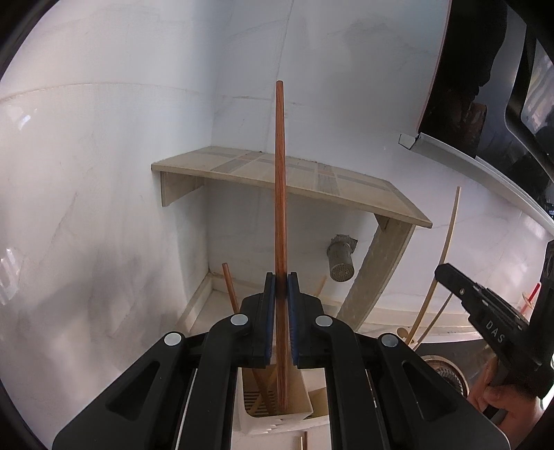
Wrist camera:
the metal shaker at (341, 260) grip opening: 0.042 meters
larger camera distance the metal shaker at (341, 260) or the wooden shelf at (294, 177): the metal shaker
